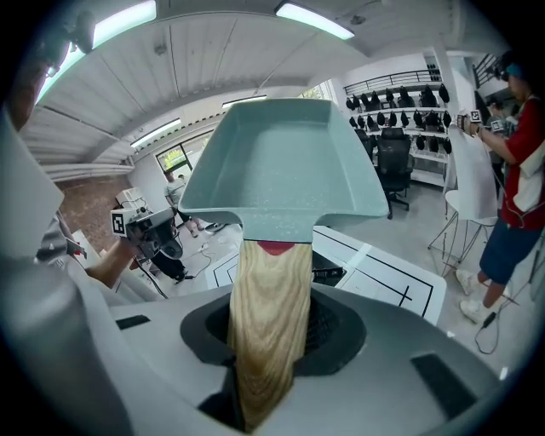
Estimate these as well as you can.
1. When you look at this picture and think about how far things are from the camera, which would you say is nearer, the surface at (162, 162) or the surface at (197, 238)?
surface at (197, 238)
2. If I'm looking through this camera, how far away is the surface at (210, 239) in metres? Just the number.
2.50
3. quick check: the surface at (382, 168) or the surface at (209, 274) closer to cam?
surface at (209, 274)
